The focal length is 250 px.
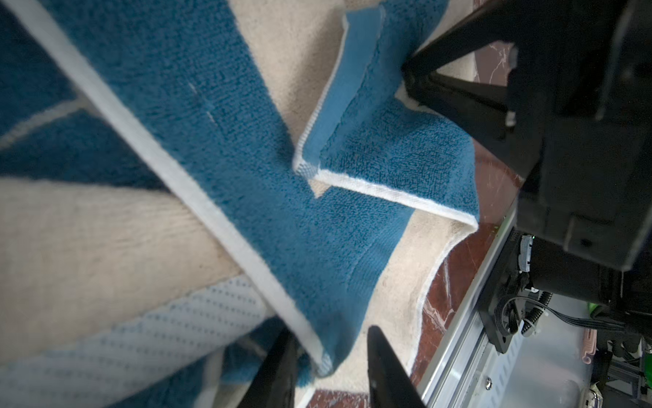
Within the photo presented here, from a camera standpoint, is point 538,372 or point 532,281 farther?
point 538,372

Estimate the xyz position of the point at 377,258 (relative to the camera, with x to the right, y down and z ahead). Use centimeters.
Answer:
(2.8, 2.8, 13.3)

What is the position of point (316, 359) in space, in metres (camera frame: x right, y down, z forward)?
(-0.003, 0.049, 0.084)

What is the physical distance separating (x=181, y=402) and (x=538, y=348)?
422 mm

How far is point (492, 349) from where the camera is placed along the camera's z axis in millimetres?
238

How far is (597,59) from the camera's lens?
0.199 feet

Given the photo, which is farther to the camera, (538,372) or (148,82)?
(538,372)

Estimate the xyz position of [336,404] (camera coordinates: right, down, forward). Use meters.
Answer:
(0.006, 0.102, 0.136)

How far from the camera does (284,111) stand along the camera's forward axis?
96 millimetres

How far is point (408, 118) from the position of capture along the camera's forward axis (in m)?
0.135

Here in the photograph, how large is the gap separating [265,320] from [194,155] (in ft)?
0.175

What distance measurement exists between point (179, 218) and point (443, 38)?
0.380 feet

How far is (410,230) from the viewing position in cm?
16.1

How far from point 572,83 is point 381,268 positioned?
0.100 m

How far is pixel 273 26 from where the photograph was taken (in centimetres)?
8.7

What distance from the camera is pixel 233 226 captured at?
73 mm

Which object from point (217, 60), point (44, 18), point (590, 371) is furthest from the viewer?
point (590, 371)

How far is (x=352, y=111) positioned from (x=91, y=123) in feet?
0.289

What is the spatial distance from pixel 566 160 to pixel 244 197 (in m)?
0.091

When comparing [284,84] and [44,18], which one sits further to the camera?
[284,84]

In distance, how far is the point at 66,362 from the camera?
51 millimetres

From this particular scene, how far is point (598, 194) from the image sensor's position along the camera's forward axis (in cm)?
6.0

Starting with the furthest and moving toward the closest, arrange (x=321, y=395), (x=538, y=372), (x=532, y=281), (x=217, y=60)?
(x=538, y=372) → (x=532, y=281) → (x=321, y=395) → (x=217, y=60)
